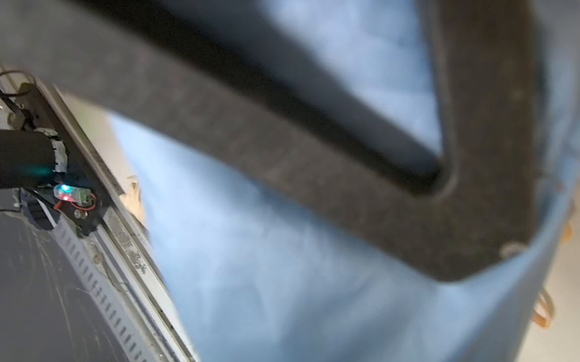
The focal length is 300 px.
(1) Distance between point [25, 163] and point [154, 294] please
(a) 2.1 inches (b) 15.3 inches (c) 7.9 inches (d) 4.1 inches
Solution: (c)
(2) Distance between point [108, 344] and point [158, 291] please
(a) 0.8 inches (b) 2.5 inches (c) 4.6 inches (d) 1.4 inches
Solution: (c)
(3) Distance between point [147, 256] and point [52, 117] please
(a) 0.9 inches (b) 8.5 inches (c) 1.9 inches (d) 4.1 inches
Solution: (b)
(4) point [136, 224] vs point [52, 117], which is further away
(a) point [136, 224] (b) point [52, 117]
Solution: (b)
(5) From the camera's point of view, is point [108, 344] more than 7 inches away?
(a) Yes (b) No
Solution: (a)
